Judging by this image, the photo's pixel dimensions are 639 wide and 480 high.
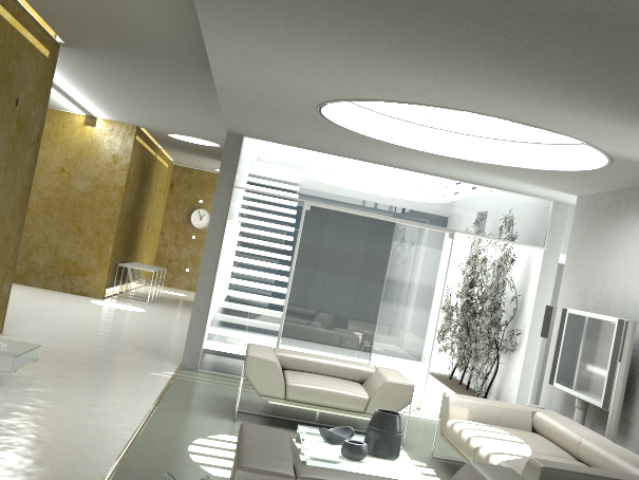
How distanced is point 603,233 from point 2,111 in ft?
19.5

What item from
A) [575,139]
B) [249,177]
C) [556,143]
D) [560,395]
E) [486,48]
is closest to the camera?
[486,48]

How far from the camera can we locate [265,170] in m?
10.7

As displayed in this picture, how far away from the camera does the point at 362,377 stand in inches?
345

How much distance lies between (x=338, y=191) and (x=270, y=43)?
5138mm

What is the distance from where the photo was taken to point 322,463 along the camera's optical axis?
597 cm

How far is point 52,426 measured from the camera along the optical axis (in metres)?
6.56

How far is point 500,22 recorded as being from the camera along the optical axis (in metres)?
4.29

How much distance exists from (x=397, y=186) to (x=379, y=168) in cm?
29

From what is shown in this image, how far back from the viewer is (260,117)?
9017mm

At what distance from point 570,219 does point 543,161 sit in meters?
2.61

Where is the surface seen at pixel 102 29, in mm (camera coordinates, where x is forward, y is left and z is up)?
(9386, 2122, 2072)

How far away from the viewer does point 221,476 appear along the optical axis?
6.01 metres

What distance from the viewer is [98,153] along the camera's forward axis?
17684 mm

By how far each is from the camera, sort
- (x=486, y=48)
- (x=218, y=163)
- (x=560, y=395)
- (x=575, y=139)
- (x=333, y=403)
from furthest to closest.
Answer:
(x=218, y=163)
(x=560, y=395)
(x=333, y=403)
(x=575, y=139)
(x=486, y=48)

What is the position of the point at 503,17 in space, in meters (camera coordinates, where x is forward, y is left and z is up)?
(4.20, -0.83, 1.00)

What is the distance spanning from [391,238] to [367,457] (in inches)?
183

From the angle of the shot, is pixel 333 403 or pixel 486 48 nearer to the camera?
pixel 486 48

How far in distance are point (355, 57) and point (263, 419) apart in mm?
3854

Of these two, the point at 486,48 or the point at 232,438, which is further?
the point at 232,438

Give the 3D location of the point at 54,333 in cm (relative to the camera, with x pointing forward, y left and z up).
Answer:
(1153, 319, -113)

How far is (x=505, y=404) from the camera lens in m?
7.78

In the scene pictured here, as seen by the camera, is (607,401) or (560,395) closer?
(607,401)
